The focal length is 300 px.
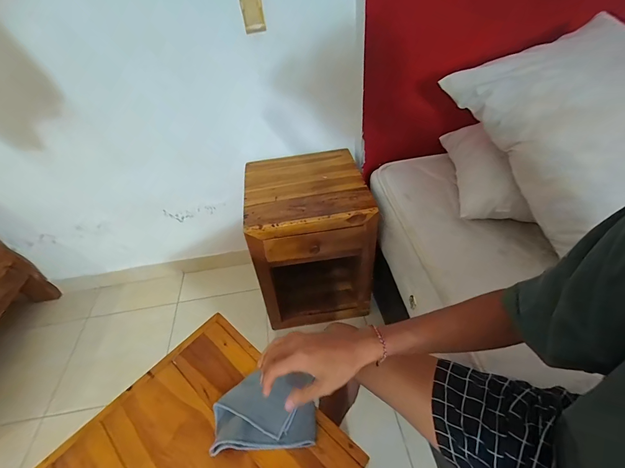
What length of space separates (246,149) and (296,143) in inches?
8.23

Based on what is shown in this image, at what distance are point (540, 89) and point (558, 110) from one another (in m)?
0.06

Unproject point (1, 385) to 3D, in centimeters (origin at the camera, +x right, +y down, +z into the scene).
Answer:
(-123.1, 60.3, 120.6)

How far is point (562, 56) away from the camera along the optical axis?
0.62 m

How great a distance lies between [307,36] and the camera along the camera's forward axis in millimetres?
1065

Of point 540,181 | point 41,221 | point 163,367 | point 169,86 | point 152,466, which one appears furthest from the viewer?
point 41,221

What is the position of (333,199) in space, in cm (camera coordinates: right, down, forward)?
(6.7, -10.8, 95.6)

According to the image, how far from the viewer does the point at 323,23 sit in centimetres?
102.0

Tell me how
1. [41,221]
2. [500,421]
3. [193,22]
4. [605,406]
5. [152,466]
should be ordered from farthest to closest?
[41,221] → [193,22] → [500,421] → [152,466] → [605,406]

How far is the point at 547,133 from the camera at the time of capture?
63.7 cm

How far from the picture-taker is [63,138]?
3.533 feet

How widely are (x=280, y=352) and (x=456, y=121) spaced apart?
959 mm

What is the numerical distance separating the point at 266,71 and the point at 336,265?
789 mm

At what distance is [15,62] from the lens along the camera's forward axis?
0.92 m

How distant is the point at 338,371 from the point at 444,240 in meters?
0.50

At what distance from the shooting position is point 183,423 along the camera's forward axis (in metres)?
0.47

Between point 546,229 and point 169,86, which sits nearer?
point 546,229

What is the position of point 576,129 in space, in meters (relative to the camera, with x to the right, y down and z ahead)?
(0.525, -0.208, 0.604)

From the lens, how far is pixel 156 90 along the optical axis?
107.8 centimetres

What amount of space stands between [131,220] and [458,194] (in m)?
1.29

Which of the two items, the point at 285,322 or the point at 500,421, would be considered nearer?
the point at 500,421

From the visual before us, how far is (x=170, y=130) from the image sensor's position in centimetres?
116.9
